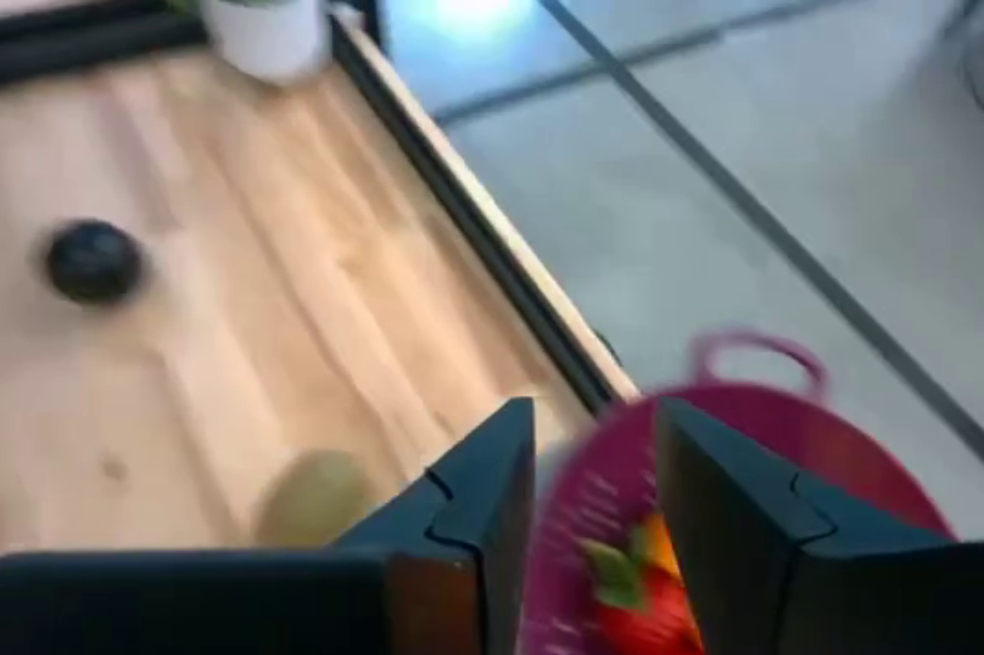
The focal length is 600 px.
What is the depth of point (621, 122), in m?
1.851
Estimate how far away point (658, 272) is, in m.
1.582
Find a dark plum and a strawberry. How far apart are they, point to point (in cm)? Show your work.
Dark plum: pixel (92, 261), depth: about 38.4 cm
Strawberry: pixel (621, 573), depth: about 20.8 cm
Offset in the image plane: about 34.5 cm
Depth offset = 38.4 - 20.8 = 17.6 cm
Distance = sqrt(offset in the image plane^2 + depth offset^2) = sqrt(34.5^2 + 17.6^2) = 38.7 cm
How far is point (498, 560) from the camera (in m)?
0.070
